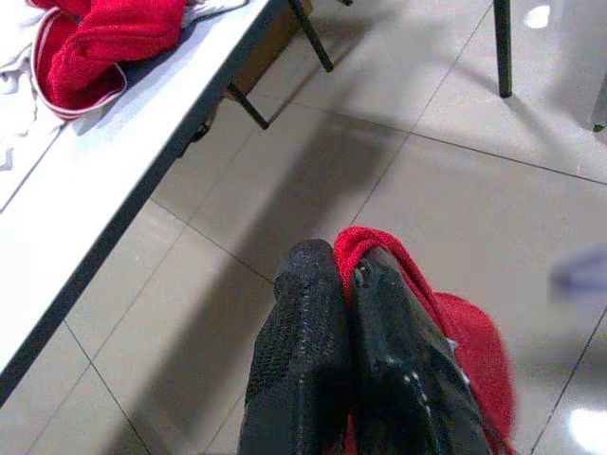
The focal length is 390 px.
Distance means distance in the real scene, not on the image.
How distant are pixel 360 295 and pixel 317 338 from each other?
0.013m

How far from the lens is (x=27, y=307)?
266mm

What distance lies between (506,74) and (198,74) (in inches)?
35.06

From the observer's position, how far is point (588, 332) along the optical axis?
73.7cm

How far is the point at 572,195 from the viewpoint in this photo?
84.5cm

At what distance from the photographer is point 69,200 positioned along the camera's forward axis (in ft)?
1.000

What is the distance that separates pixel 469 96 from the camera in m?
1.048

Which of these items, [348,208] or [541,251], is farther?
[348,208]

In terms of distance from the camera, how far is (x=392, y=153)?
3.552 feet

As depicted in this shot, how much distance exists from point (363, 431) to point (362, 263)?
0.029 m

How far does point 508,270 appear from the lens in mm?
838

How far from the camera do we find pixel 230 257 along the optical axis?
1.189 m

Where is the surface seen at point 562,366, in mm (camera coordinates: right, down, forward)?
(487, 263, 732)

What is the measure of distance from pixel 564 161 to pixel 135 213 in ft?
3.094

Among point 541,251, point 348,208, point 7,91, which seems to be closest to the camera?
point 7,91

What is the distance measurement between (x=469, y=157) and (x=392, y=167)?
19.7cm

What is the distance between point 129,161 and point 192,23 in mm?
145

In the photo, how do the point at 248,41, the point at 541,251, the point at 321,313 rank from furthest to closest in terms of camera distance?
1. the point at 541,251
2. the point at 248,41
3. the point at 321,313

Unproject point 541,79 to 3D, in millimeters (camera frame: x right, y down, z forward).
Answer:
(596, -380, 977)

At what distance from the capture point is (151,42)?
315 mm

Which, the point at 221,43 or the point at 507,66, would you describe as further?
the point at 507,66

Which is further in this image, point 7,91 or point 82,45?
point 7,91

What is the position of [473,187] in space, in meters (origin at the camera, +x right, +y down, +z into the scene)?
(0.408, -0.100, 0.944)
